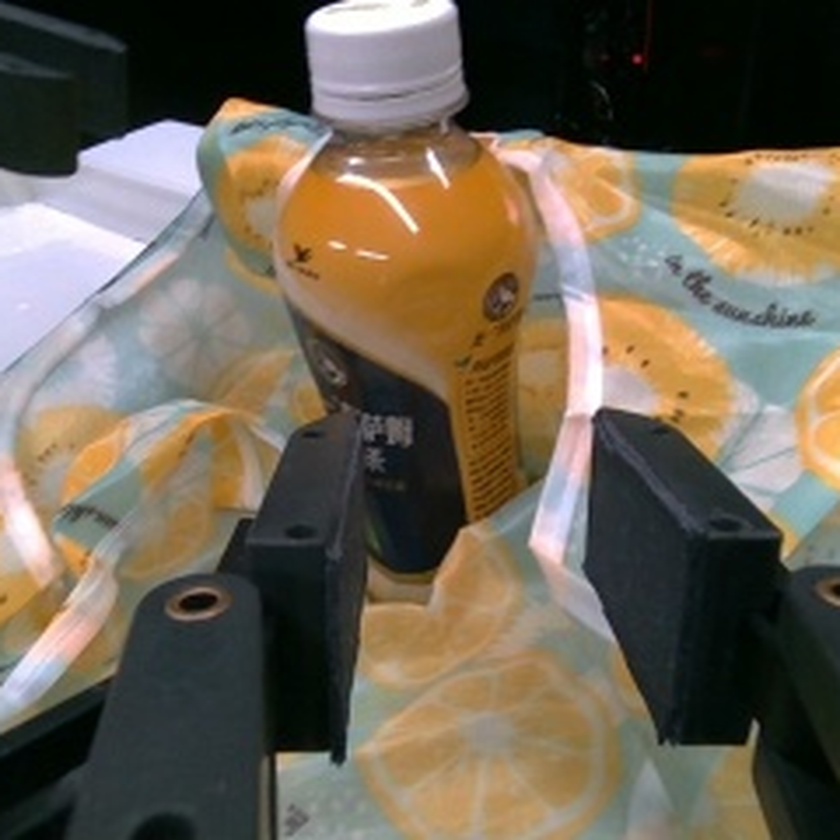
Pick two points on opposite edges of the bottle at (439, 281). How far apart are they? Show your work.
Actual span ≈ 5.5 cm
Endpoints: (295, 325), (533, 253)
Apparent span = √((533 − 295)² + (325 − 253)²) = 249 px
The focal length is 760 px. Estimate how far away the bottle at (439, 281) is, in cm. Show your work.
Distance from the camera = focal length × actual span ÷ apparent span = 760 × 5.5 ÷ 249 = 16.8 cm
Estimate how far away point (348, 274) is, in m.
0.156
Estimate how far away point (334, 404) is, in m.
0.188
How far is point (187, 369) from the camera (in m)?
0.236
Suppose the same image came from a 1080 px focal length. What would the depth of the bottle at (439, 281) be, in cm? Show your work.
Distance from the camera = focal length × actual span ÷ apparent span = 1080 × 5.5 ÷ 249 = 23.9 cm
